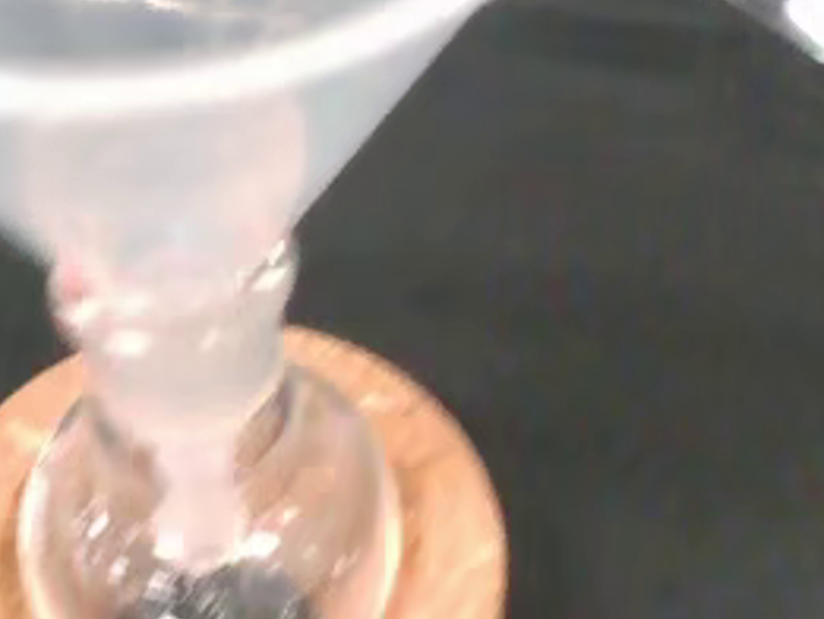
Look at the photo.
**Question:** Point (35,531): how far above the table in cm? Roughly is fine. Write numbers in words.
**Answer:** four centimetres

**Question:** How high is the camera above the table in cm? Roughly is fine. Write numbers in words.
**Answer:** twenty-five centimetres

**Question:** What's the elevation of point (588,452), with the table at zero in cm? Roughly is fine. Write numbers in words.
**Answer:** zero centimetres

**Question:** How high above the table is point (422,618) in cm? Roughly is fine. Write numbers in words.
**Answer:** three centimetres

